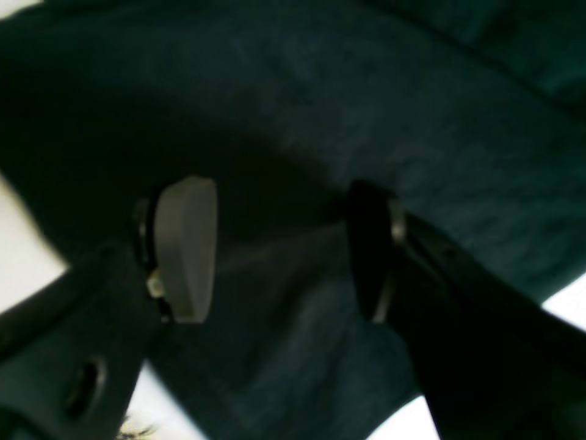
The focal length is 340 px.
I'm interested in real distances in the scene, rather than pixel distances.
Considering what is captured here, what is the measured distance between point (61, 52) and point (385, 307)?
0.468 ft

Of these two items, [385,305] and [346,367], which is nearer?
[385,305]

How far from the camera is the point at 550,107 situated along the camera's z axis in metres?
0.126

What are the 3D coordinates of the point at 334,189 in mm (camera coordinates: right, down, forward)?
(15, -11, 123)

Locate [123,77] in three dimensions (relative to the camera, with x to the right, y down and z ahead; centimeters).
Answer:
(-6.4, -5.3, 12.3)

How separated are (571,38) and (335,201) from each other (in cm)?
10.1

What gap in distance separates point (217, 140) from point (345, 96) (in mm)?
50

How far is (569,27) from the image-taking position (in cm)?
12.0

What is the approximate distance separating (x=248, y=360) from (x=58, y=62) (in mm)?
132

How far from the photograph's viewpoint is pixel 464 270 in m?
0.071

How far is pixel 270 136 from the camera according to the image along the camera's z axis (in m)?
0.124

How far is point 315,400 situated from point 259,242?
0.063 metres

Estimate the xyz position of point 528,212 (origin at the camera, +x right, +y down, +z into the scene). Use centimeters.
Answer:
(8.8, -0.3, 12.8)

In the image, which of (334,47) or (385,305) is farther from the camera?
(334,47)

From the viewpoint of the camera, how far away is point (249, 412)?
12.6 cm

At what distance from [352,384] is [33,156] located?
0.491ft

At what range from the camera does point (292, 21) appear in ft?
0.393

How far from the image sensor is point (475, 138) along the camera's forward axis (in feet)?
0.413

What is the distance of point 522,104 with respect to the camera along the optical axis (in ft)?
0.411

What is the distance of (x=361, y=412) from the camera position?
0.126 meters
